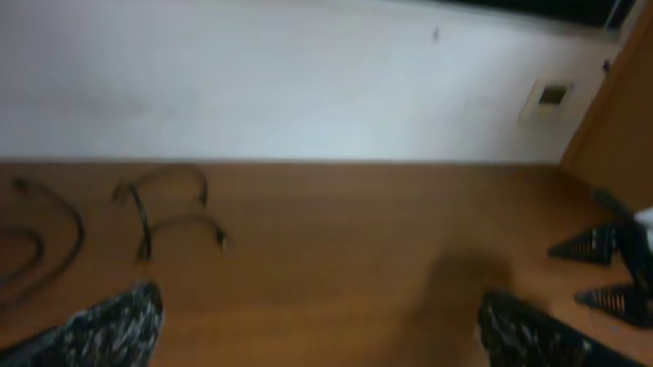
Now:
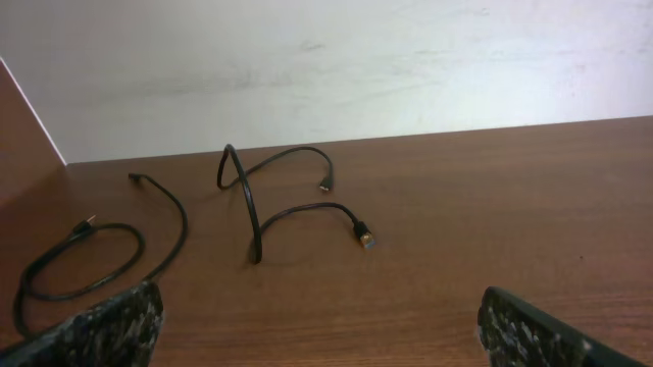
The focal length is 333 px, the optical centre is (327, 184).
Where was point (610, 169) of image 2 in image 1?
[384, 198]
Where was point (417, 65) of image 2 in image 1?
[277, 112]
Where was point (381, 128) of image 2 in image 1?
[248, 153]
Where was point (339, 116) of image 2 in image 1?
[215, 142]
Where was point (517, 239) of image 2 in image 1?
[318, 242]
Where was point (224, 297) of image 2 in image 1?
[121, 283]
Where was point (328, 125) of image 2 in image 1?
[205, 148]
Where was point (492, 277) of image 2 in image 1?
[296, 266]
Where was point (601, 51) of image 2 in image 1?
[394, 118]
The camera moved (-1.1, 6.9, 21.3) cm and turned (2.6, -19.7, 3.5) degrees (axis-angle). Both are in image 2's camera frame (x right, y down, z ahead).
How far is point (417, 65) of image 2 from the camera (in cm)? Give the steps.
Match in image 1: (277, 112)
Lens distortion: small
Corrected for the turn = (277, 112) rotated by (-2.6, 19.7, -3.5) degrees = (389, 127)
Parallax in y = 127 − 65 = 62 px
Pixels from centre = 127 − 184 = -57 px
Depth = (focal length × move down − pixels from centre × move ahead) ÷ parallax = (333 × 6.9 − (-57) × 21.3) ÷ 62 = (2297.7 − (-1214.1)) ÷ 62 = 3511.8 ÷ 62 = 56.6 cm
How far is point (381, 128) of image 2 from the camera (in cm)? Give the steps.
Match in image 1: (248, 153)
Lens distortion: small
Corrected for the turn = (248, 153) rotated by (-2.6, 19.7, -3.5) degrees = (363, 170)
Parallax in y = 170 − 128 = 42 px
Pixels from centre = 170 − 184 = -14 px
Depth = (focal length × move down − pixels from centre × move ahead) ÷ parallax = (333 × 6.9 − (-14) × 21.3) ÷ 42 = (2297.7 − (-298.2)) ÷ 42 = 2595.9 ÷ 42 = 61.8 cm
